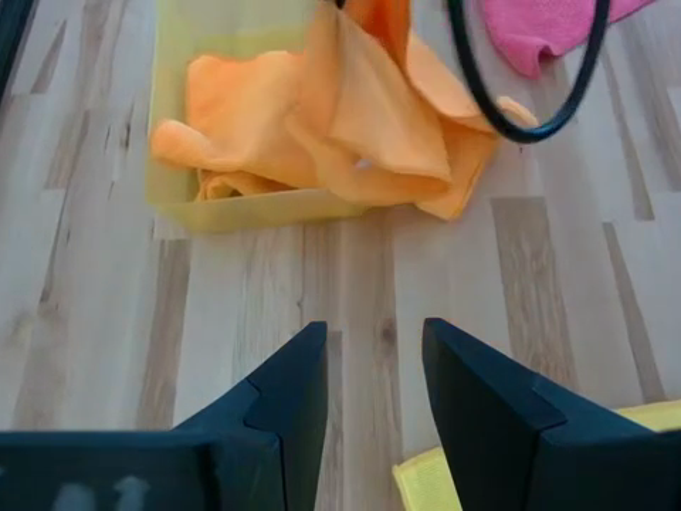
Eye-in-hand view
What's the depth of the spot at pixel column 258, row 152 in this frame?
About 35.0 cm.
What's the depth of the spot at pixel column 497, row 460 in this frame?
About 6.9 cm.
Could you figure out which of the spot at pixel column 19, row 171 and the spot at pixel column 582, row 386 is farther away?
The spot at pixel column 19, row 171.
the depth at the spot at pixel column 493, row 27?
About 46.2 cm.
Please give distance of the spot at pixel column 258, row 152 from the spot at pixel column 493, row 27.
About 28.4 cm.
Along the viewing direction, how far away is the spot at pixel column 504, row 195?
About 40.4 cm.
